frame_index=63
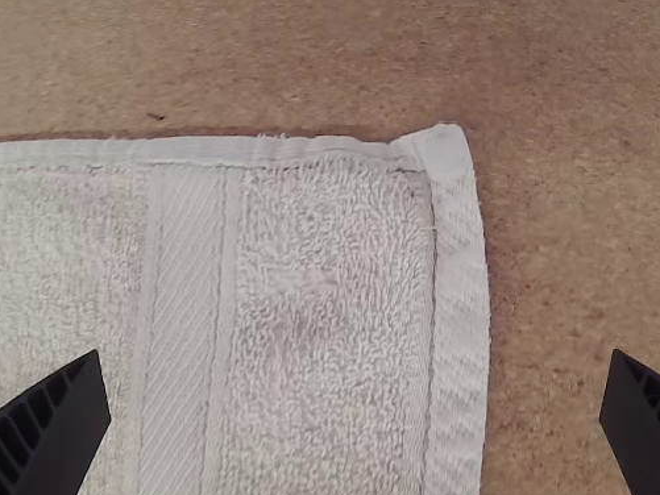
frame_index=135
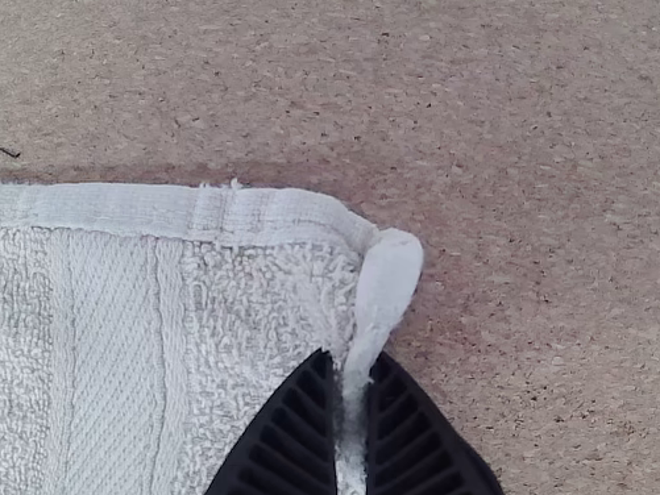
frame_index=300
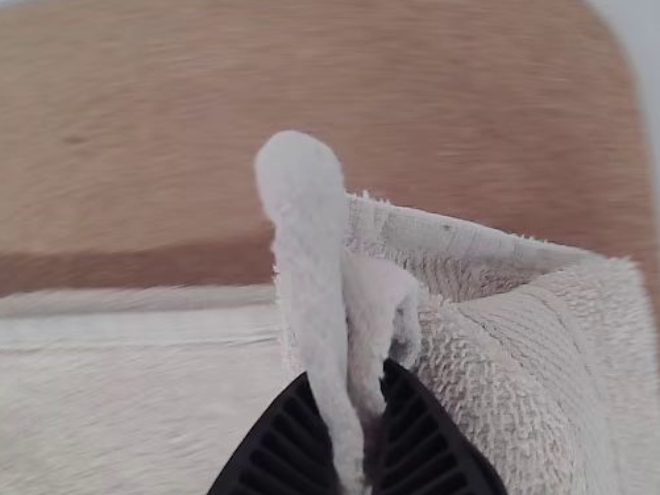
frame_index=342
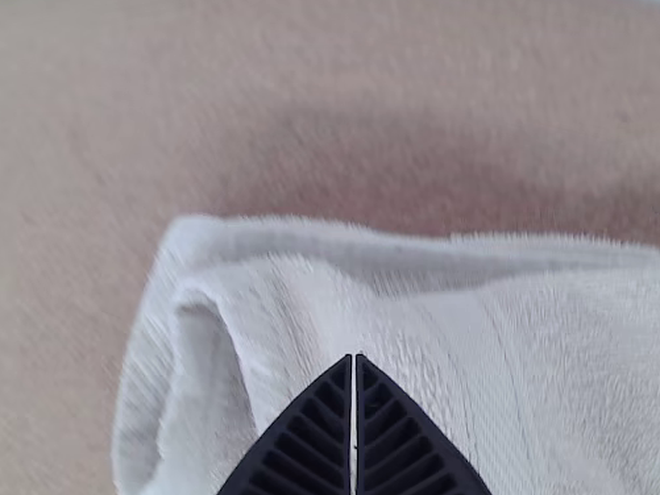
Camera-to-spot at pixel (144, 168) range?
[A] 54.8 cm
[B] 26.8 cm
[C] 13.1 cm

B

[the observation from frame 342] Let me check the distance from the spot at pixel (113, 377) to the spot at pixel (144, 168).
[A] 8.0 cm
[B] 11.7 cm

A

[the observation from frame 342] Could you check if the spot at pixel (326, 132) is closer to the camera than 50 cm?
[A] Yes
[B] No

A

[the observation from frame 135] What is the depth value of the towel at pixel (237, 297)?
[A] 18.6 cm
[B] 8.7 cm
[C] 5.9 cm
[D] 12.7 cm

D

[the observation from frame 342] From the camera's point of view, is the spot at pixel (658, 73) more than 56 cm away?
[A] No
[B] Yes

A

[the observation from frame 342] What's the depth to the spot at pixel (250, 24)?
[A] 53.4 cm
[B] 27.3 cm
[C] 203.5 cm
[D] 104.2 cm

B

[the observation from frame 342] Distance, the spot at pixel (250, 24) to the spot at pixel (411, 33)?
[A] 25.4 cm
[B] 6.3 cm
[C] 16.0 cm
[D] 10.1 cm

B

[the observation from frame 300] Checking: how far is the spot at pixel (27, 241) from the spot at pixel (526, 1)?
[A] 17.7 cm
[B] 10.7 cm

A

